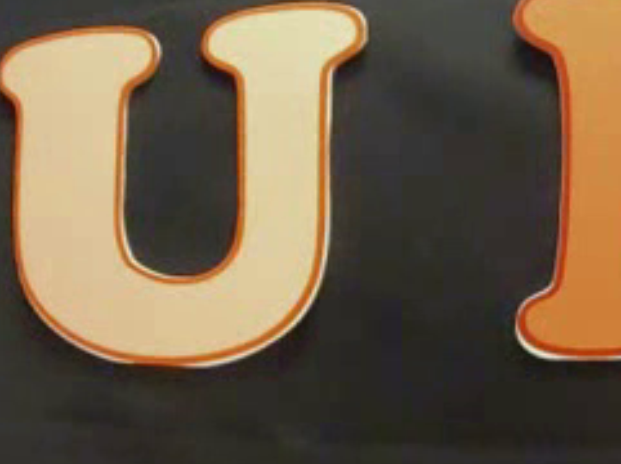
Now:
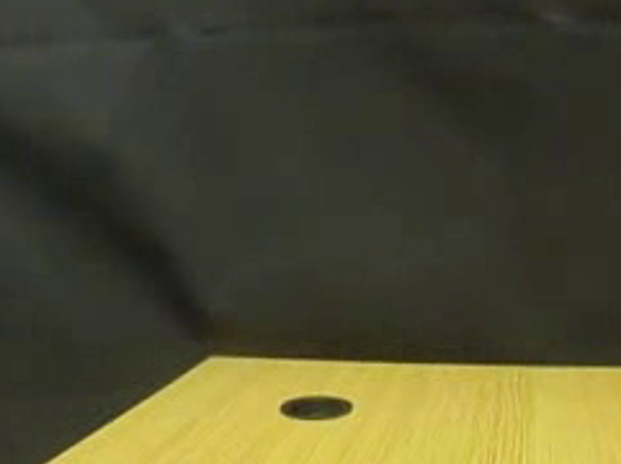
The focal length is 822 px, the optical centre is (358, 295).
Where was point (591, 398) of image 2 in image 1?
out of view
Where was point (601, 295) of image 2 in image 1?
out of view
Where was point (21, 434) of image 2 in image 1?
out of view
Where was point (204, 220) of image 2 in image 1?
out of view
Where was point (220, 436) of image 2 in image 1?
out of view
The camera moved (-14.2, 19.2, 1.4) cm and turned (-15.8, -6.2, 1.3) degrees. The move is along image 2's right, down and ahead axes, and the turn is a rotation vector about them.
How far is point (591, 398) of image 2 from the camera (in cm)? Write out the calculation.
Match in image 1: out of view, so can't triangulate
Depth by eye ~ 65.2 cm
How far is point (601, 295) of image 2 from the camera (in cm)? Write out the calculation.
Match in image 1: out of view, so can't triangulate
Depth by eye ~ 68.7 cm
